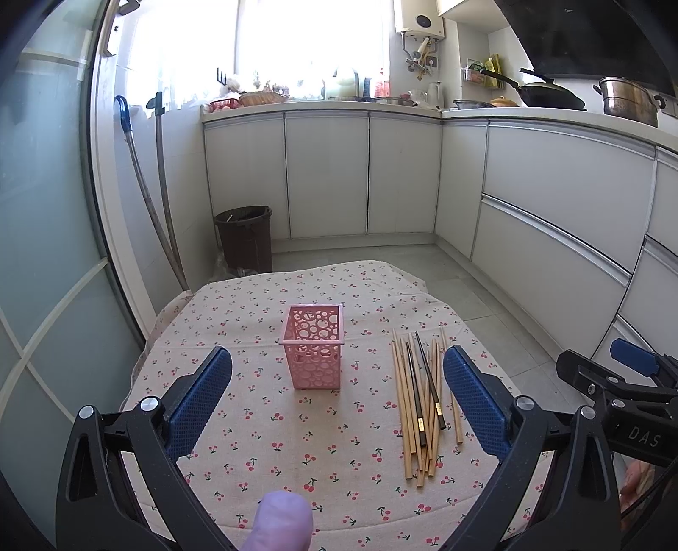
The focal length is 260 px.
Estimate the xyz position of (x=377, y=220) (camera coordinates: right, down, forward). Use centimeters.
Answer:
(20.6, -29.9, 136.1)

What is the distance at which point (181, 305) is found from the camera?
22.30 inches

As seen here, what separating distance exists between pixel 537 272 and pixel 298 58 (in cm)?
193.3

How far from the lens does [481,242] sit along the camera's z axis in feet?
3.290

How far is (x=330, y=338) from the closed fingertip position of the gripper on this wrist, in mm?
259

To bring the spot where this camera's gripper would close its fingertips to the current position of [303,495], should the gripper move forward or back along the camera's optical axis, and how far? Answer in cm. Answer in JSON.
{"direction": "forward", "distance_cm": 7.7}

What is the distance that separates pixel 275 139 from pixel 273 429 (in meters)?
1.173

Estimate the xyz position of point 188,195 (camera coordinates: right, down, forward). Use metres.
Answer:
(-0.623, -0.334, 0.915)

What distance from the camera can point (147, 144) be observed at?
55.4 cm

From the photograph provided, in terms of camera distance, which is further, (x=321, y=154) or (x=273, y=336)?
(x=321, y=154)

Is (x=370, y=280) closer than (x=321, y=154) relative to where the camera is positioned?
Yes

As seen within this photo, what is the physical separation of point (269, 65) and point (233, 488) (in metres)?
2.127

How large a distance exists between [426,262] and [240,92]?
1.593 meters

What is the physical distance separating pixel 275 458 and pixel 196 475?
10.6 cm

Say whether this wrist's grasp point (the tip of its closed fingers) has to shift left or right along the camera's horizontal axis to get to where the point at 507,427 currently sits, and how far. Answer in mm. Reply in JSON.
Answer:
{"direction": "right", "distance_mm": 52}

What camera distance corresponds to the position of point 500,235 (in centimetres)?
87.4

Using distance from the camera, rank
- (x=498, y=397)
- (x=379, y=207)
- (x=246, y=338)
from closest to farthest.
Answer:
(x=498, y=397) < (x=246, y=338) < (x=379, y=207)

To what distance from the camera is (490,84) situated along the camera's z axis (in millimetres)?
1109

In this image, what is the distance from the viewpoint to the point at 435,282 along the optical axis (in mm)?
1113

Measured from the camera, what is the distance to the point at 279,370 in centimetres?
37.8

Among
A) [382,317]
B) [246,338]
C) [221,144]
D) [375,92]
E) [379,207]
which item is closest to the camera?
[246,338]

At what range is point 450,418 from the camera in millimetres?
290

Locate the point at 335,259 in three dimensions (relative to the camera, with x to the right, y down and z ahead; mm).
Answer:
(-19, -85, 1321)

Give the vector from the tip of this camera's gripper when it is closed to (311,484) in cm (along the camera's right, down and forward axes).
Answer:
(-3.1, 19.7, 9.0)

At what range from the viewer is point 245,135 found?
1045mm

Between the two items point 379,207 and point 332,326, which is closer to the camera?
point 332,326

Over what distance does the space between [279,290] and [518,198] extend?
84.6cm
